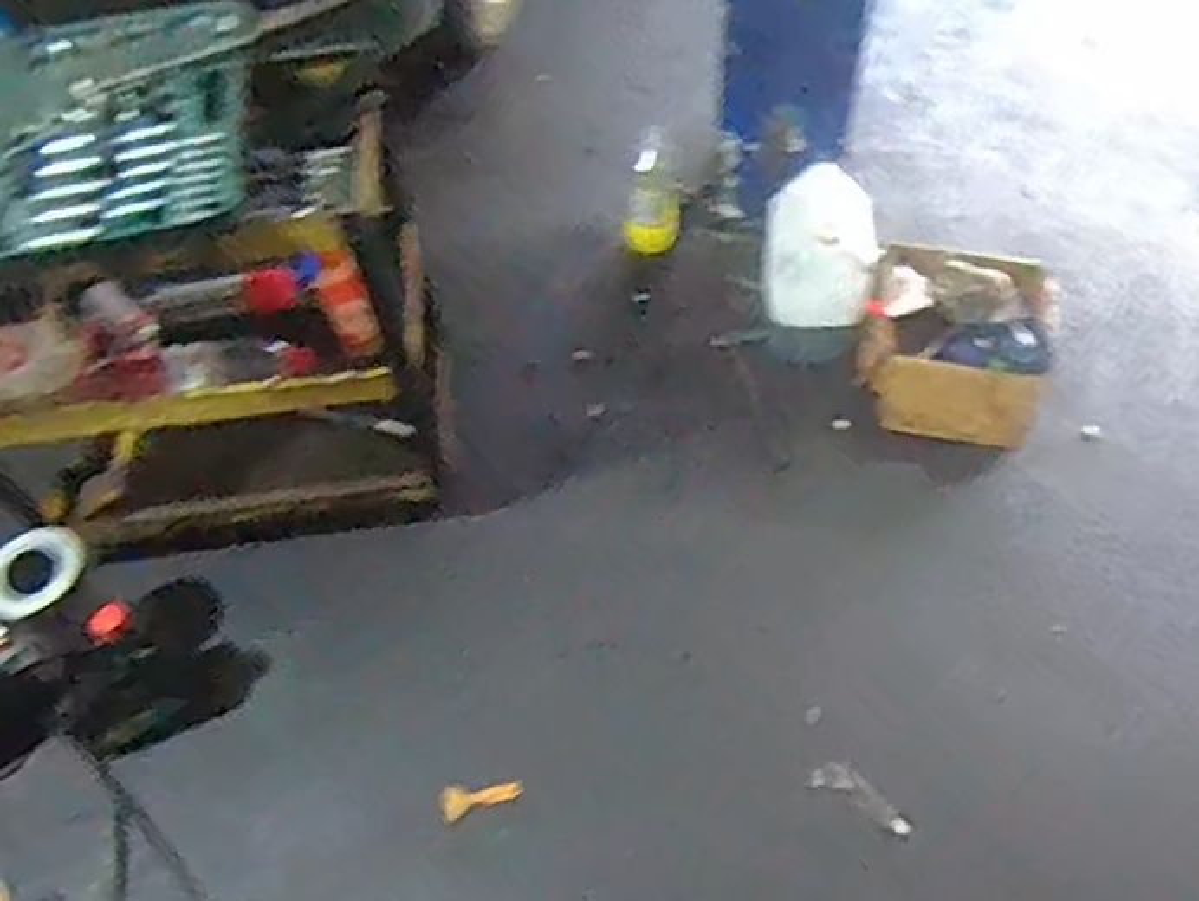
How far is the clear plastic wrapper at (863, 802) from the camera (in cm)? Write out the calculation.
Endpoints: (813, 769), (914, 828)
Physical span: about 17.9 cm
Apparent span = sqrt((914 - 813)^2 + (828 - 769)^2) = 117 px
Focal length: about 1000 px
Distance from the camera = focal length * physical span / apparent span = 1000 * 17.9 / 117 = 153.0 cm
